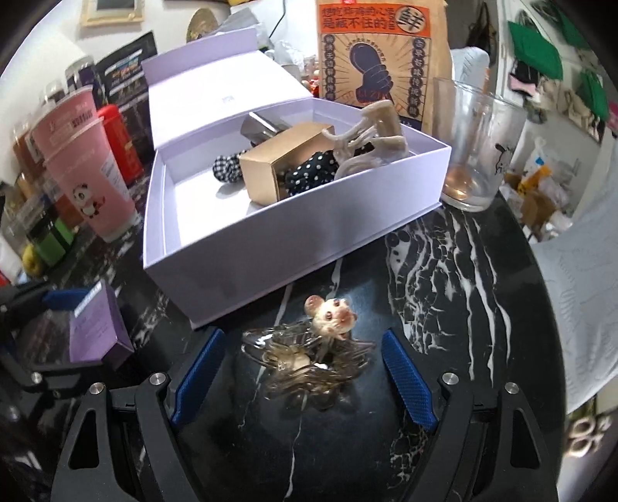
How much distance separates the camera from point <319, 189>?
11 cm.
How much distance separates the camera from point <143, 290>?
16 cm.
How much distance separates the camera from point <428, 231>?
17 cm.
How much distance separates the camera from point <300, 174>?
17 cm.
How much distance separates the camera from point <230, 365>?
12 cm.
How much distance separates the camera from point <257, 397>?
11 cm.
